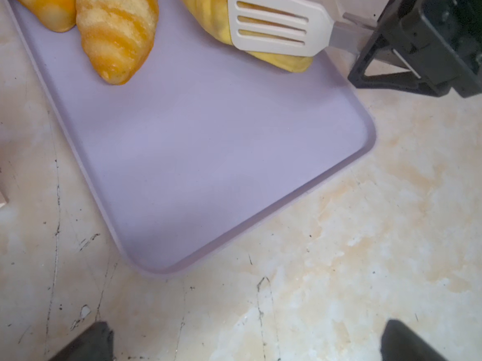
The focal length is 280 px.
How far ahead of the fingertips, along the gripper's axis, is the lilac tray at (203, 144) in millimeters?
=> The approach depth from the fingertips to the lilac tray at (203, 144) is about 175 millimetres.
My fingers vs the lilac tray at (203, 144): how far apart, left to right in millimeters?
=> I need to move sideways to line up with the lilac tray at (203, 144), and the move is 36 millimetres left.
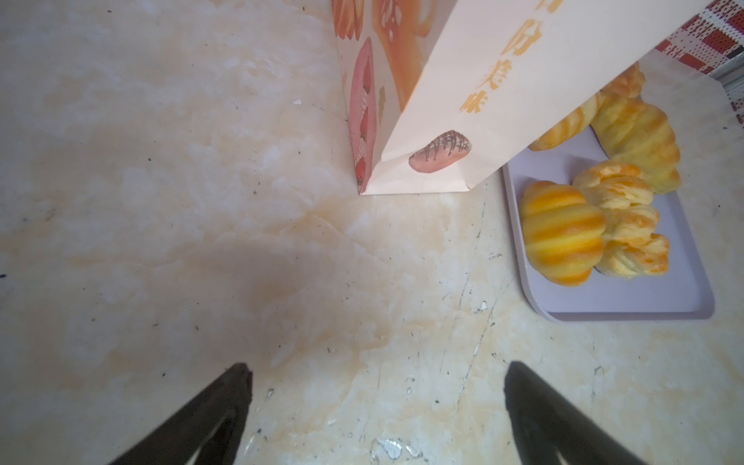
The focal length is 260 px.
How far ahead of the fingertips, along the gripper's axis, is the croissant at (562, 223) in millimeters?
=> The approach depth from the fingertips to the croissant at (562, 223) is about 131 millimetres.
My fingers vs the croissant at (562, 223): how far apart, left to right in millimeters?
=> I need to move sideways to line up with the croissant at (562, 223), and the move is 153 millimetres right.
